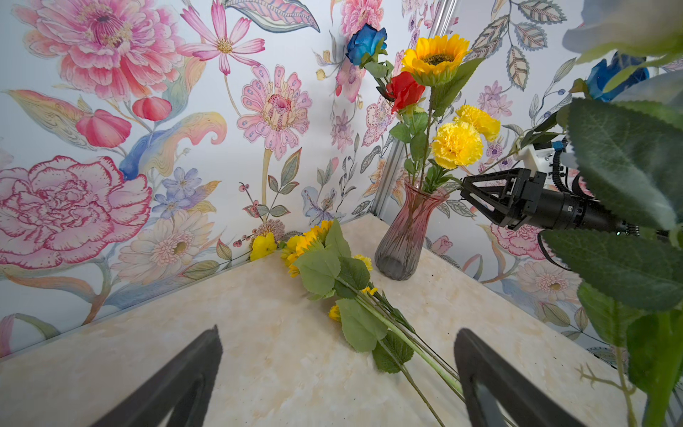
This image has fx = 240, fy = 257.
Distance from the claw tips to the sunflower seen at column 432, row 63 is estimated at 36 centimetres.
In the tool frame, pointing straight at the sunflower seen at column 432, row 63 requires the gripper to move up.
